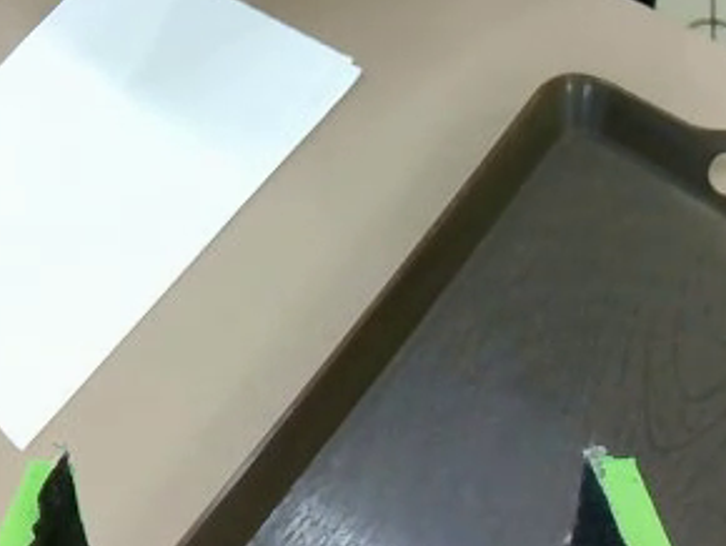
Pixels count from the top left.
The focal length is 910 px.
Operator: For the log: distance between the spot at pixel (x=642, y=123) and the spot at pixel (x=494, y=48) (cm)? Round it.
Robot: ~11cm
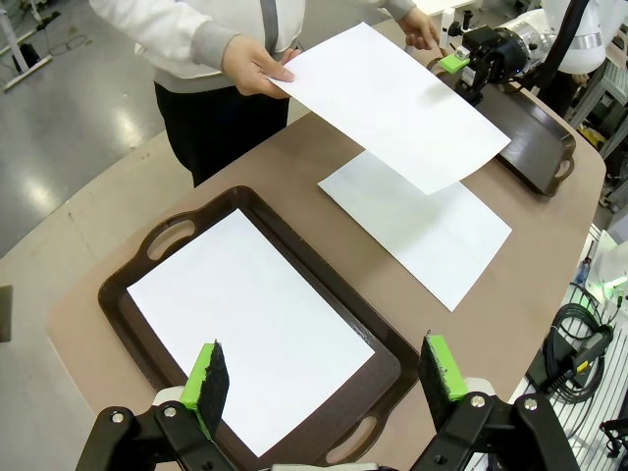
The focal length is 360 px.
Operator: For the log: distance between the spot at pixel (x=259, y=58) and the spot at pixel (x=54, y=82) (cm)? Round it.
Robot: ~251cm
